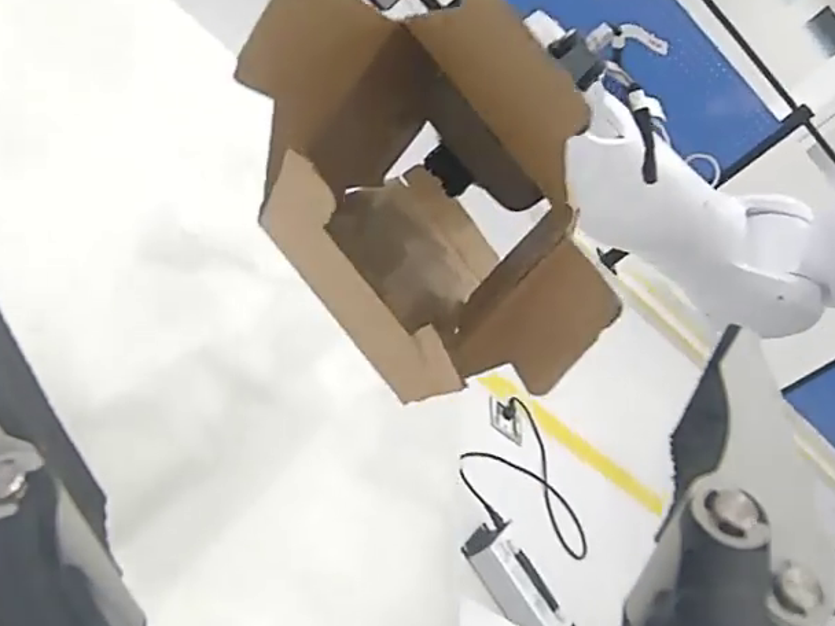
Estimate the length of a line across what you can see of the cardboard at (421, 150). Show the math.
Actual span ≈ 11.1 cm
Edge pixels: (400, 21), (461, 386)
Span in the image = sqrt((461 - 400)^2 + (386 - 21)^2) = 370 px
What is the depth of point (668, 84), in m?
2.94
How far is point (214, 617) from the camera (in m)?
0.32
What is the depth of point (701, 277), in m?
0.53
